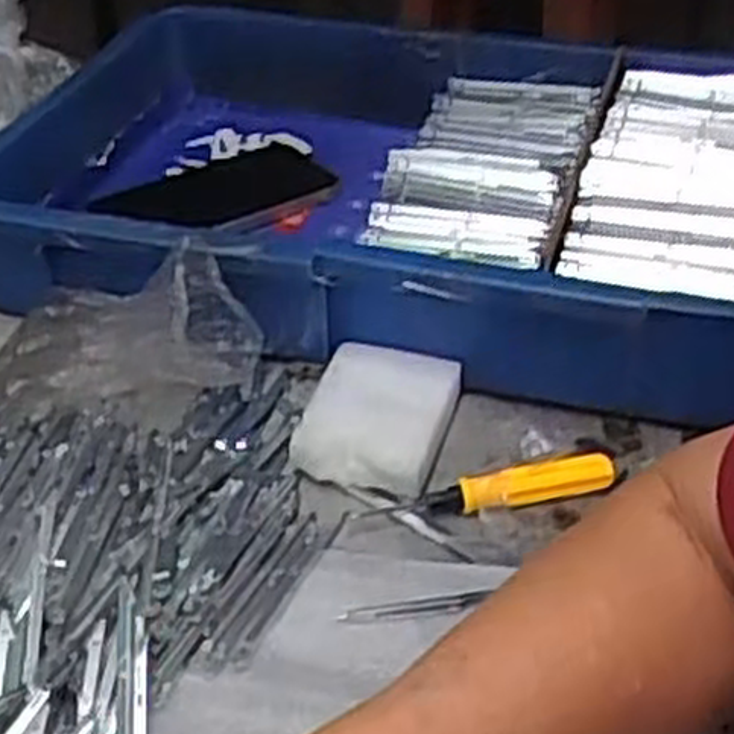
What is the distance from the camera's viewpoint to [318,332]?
59.7 centimetres

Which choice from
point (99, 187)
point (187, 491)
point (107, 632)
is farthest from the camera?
point (99, 187)

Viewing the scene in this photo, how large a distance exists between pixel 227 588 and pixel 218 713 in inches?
2.19

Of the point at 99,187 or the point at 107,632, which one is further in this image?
the point at 99,187

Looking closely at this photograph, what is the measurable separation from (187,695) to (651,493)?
0.182 metres

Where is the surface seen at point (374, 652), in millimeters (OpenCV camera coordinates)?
(3, 107, 451)

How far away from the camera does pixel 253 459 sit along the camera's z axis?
523mm

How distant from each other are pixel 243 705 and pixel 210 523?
0.084 meters

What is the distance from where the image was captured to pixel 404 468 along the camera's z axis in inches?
20.20

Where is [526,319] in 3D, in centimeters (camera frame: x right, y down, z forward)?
(6.9, -2.1, 52.6)

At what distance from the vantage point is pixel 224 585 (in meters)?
0.467

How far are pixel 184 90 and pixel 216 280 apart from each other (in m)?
0.266

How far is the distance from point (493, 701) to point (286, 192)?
44.1cm

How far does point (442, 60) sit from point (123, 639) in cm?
41.9

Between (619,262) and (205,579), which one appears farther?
(619,262)

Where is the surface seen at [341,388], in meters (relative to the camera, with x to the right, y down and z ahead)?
(-0.012, 0.010, 0.547)

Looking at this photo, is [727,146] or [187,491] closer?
[187,491]

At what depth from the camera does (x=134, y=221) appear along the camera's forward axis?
0.561 meters

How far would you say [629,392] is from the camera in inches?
21.30

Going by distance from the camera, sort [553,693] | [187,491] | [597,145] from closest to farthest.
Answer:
[553,693], [187,491], [597,145]

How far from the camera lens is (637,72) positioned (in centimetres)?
67.7

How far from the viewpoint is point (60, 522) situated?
0.475m

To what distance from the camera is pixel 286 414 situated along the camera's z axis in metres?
0.565
